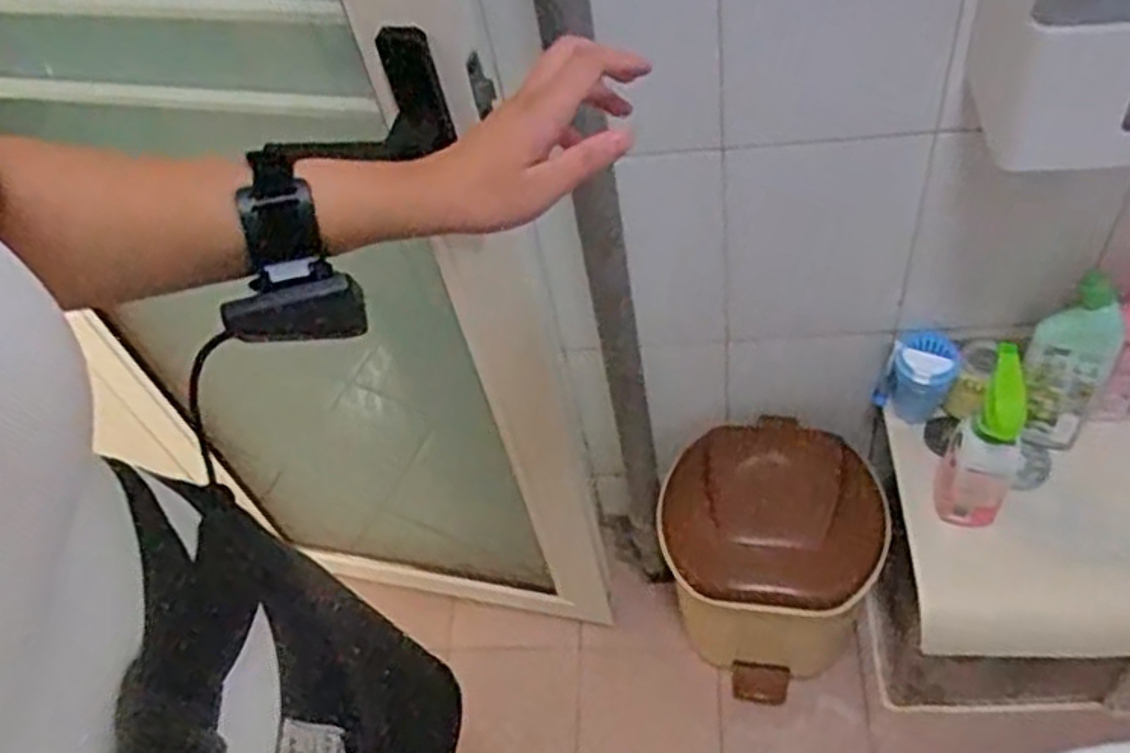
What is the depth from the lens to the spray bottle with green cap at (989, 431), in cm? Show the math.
Opposite edges: (1019, 353), (938, 516)
Physical size across the view ≈ 20.1 cm
Size in the image = √((1019 - 938)² + (516 - 353)²) = 182 px
Focal length ≈ 940 px
Depth = focal length × physical size / size in the image = 940 × 20.1 / 182 = 103.8 cm
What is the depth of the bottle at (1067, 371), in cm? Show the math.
Opposite edges: (1105, 275), (1029, 443)
Physical size across the view ≈ 21.3 cm
Size in the image = √((1105 - 1029)² + (443 - 275)²) = 184 px
Depth = focal length × physical size / size in the image = 940 × 21.3 / 184 = 108.8 cm
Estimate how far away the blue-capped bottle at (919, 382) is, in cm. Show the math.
Opposite edges: (922, 330), (922, 423)
Physical size across the view ≈ 11.4 cm
Size in the image = 423 - 330 = 93 px
Depth = focal length × physical size / size in the image = 940 × 11.4 / 93 = 115.2 cm
